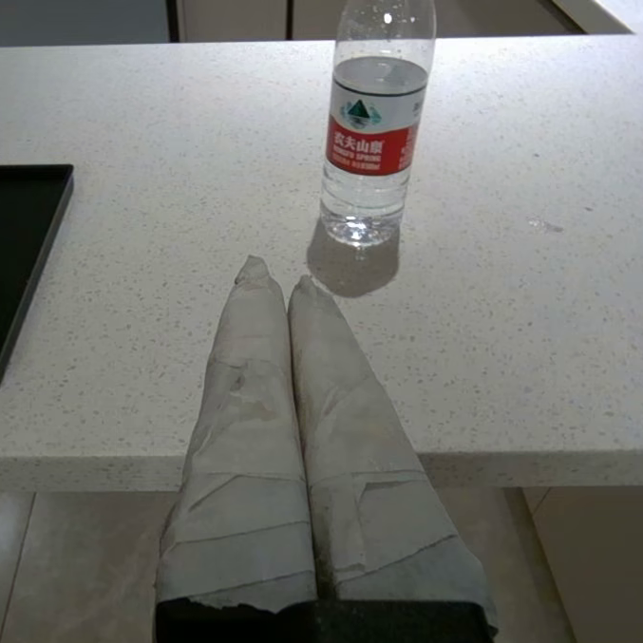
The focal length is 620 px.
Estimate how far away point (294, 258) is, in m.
0.449
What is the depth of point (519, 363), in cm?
37.9
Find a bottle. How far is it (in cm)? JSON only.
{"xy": [387, 117], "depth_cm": 38.7}
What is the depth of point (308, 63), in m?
0.694
